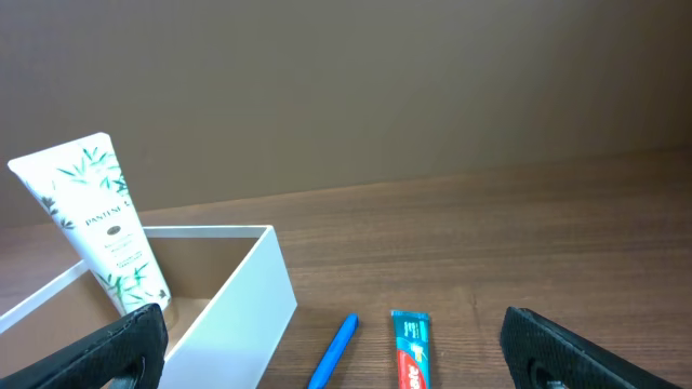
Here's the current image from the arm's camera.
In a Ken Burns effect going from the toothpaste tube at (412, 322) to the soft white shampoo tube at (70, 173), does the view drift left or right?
left

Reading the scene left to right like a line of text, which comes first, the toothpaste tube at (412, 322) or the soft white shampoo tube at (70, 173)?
the soft white shampoo tube

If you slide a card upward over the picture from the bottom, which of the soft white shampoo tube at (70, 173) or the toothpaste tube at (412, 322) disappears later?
the soft white shampoo tube

